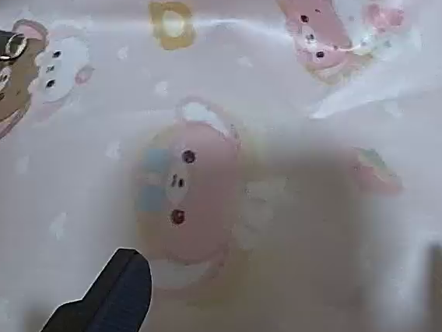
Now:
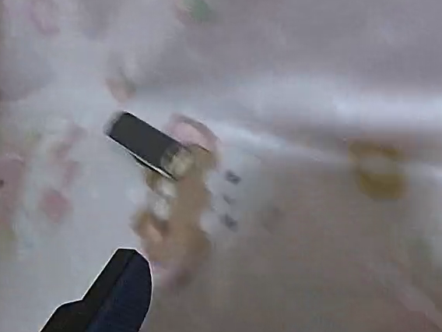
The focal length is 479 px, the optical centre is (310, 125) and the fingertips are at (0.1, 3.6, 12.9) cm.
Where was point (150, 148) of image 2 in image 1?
out of view
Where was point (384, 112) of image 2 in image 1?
out of view
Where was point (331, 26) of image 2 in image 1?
out of view
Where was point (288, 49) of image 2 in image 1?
out of view
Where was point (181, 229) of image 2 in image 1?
[13, 95]
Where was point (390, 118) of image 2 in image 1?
out of view
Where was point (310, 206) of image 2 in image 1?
[115, 60]
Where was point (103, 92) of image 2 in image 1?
out of view
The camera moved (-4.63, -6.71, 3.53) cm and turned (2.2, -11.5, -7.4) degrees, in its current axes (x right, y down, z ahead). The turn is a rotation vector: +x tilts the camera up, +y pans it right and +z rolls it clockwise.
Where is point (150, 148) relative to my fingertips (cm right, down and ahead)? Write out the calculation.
Same point in image 1: out of view, so can't triangulate
Depth: about 22.0 cm
Right of the camera: about -7.7 cm
Down from the camera: about 1.1 cm
From the fingertips = (right, down, depth) - fingertips = (-7.7, 1.1, 22.0) - (0.1, 3.6, 12.9) = (-7.8, -2.5, 9.1) cm
Is that point where the fingertips would close? no
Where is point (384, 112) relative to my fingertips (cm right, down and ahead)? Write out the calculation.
Same point in image 1: out of view, so can't triangulate
Depth: about 19.6 cm
Right of the camera = (x - centre x) * depth / focal length = (384 - 310) * 19.6 / 479 = 3.0 cm
Down from the camera = (y - centre y) * depth / focal length = (112 - 125) * 19.6 / 479 = -0.5 cm
From the fingertips = (right, down, depth) - fingertips = (3.0, -0.5, 19.6) - (0.1, 3.6, 12.9) = (2.9, -4.1, 6.7) cm
Is that point where the fingertips would close? no
